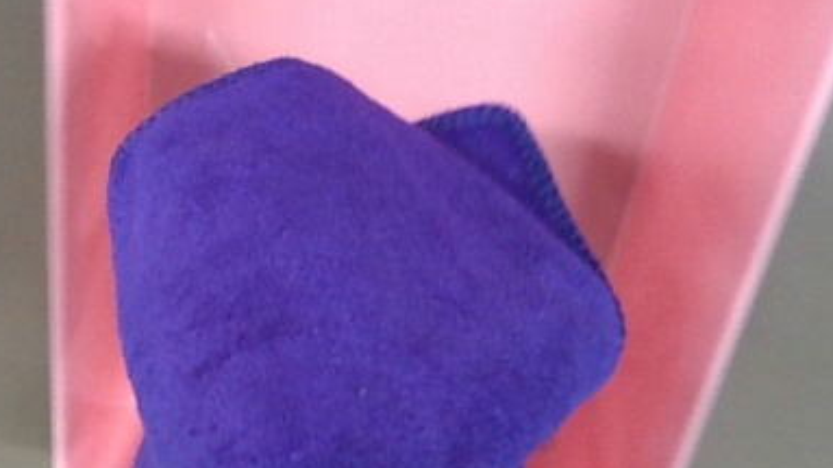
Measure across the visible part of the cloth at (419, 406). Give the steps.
Physical size ≈ 9.2 cm
Edges: (142, 424), (591, 395)
Size in pixels = sqrt((591 - 142)^2 + (424 - 395)^2) = 450 px
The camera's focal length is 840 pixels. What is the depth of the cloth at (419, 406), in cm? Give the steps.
Distance from the camera = focal length * physical size / size in pixels = 840 * 9.2 / 450 = 17.2 cm
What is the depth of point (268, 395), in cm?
15.6
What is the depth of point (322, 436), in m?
0.148
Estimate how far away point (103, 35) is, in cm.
29.0
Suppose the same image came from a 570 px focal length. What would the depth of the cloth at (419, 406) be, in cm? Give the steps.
Distance from the camera = focal length * physical size / size in pixels = 570 * 9.2 / 450 = 11.7 cm
